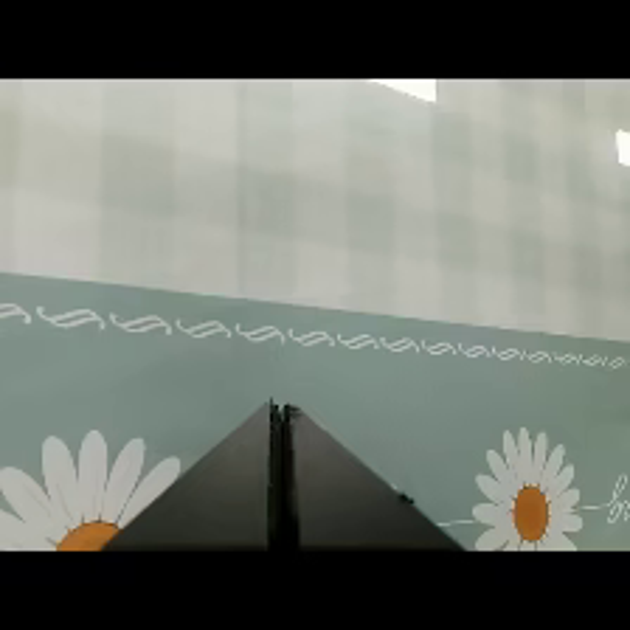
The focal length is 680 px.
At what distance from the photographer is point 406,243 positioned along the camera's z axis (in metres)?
0.446

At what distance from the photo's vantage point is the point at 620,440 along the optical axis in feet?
1.814

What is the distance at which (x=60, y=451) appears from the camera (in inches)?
12.00

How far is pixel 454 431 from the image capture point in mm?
447

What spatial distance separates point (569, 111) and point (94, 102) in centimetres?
41.6

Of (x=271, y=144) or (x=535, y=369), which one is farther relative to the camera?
(x=535, y=369)

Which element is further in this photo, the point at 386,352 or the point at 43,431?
the point at 386,352

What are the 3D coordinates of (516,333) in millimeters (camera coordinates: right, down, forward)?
(164, 5, 497)

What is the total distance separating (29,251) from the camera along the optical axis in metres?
0.310

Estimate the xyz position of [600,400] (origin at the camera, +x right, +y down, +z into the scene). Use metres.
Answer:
(0.248, 0.061, 0.545)

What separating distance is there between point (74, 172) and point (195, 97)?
0.282ft

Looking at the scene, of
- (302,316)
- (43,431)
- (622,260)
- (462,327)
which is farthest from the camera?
(622,260)

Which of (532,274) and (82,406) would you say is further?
(532,274)

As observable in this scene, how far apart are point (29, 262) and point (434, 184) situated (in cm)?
28.0

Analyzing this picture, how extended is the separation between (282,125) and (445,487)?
24.9 centimetres

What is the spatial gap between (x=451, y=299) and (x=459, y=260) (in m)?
0.031

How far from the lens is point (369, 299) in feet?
1.383

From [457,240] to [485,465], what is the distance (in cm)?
15.6

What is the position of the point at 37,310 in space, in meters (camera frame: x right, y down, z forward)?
(-0.117, -0.007, 0.308)

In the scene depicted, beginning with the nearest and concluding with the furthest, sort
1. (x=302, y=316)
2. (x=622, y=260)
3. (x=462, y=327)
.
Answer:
(x=302, y=316) → (x=462, y=327) → (x=622, y=260)

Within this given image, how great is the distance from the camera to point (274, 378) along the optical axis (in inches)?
14.73

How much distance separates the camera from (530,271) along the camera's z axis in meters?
0.516

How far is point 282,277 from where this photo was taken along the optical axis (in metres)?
0.387
